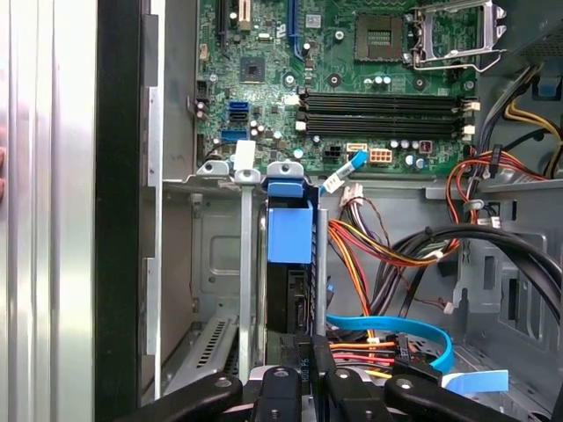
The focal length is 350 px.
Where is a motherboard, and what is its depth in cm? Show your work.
Position in the image: (313, 79)
Opposite edges: (197, 85), (473, 89)
Size in pixels = √((473 − 197)² + (89 − 85)²) = 276 px
Actual size ≈ 24.2 cm
Distance from the camera = focal length × actual size ÷ size in pixels = 350 × 24.2 ÷ 276 = 30.7 cm
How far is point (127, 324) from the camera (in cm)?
15.0
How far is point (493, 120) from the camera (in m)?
0.295
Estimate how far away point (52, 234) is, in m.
0.325
